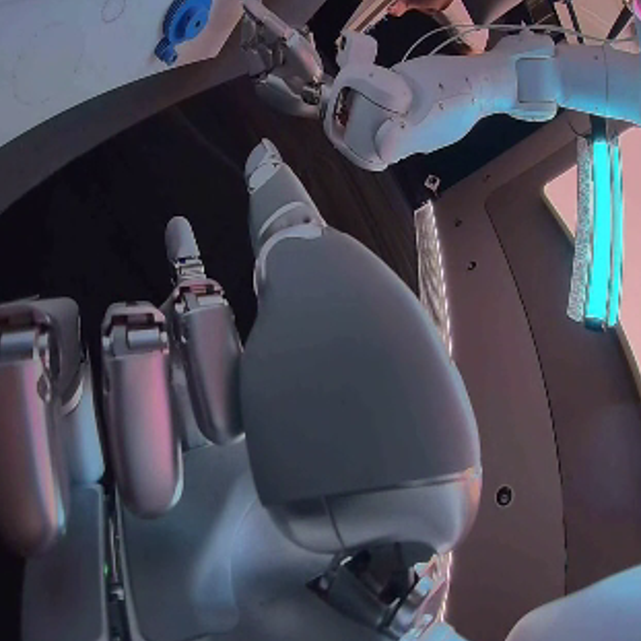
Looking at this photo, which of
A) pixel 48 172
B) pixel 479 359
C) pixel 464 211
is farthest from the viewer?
pixel 464 211

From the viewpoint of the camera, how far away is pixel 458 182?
2.512 meters

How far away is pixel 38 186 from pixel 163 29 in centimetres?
19.9

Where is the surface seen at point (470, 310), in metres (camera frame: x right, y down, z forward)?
(0.944, -0.029, 1.643)

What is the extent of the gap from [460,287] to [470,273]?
4.77 inches

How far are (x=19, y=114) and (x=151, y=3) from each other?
0.451ft

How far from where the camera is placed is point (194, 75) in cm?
34.0

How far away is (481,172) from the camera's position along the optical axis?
7.674 ft

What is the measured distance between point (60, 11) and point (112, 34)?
0.067 m

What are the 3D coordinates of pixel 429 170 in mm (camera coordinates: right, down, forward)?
(1129, -1141, 2525)

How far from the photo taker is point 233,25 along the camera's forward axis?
0.965 ft

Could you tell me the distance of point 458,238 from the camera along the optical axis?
2.078 metres

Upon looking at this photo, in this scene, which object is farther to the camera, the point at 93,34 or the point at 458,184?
the point at 458,184

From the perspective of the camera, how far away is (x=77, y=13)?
3.37 inches

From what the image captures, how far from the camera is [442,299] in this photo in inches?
73.21

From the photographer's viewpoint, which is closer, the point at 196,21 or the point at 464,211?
the point at 196,21

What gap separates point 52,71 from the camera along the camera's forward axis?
0.330ft

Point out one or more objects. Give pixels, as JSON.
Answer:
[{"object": "empty palm", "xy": [186, 547]}]
